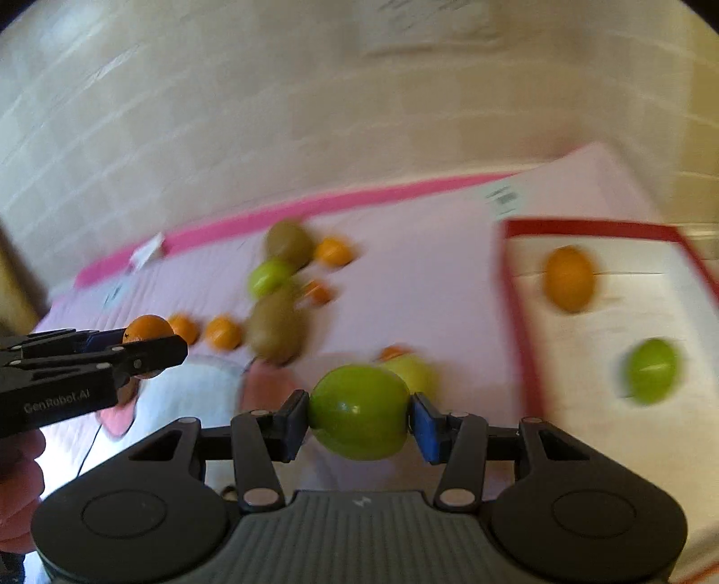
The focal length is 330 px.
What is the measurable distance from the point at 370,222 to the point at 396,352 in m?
0.206

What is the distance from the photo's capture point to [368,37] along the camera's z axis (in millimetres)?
296

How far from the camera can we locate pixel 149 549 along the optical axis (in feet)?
0.117

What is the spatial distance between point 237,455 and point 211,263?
401 millimetres

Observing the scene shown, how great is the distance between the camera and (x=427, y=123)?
0.389 m

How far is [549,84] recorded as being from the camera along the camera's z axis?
329 mm

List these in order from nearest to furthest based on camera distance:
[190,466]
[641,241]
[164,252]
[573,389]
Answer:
[190,466], [573,389], [641,241], [164,252]

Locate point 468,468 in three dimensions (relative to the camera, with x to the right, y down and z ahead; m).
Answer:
(0.023, 0.033, 0.066)

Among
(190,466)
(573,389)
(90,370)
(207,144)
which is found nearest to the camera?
(190,466)

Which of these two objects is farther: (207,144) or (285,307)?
(207,144)

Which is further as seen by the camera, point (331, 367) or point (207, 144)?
point (207, 144)

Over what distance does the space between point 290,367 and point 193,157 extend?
34.3 centimetres

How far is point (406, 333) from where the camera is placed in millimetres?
292

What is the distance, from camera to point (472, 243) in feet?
1.160

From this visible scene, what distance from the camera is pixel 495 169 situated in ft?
1.415

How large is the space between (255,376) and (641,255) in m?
0.411

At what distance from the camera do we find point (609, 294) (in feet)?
0.894

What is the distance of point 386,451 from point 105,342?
0.204m

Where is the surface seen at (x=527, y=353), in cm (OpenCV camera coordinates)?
(10.3, 2.2, 18.9)

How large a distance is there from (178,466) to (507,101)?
50.7 centimetres

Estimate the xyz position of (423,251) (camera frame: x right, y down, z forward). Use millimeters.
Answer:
(66, -73, 357)

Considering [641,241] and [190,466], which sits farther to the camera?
[641,241]

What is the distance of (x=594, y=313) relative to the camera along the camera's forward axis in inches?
10.34
